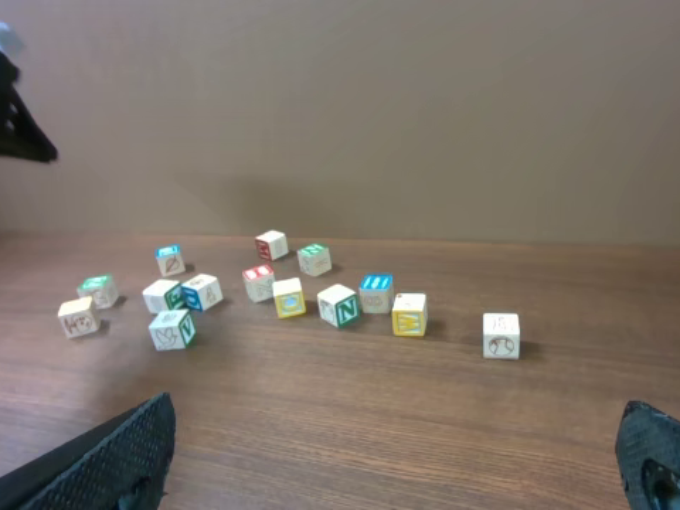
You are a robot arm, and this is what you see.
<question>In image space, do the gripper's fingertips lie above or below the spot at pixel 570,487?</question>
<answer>above</answer>
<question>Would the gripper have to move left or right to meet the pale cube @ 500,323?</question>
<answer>right</answer>
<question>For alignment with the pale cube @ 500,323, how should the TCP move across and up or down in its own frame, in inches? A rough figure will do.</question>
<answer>right by 3 inches and down by 6 inches</answer>
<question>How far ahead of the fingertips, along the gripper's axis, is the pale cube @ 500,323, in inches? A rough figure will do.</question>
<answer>10 inches</answer>
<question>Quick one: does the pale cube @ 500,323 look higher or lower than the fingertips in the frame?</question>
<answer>higher</answer>
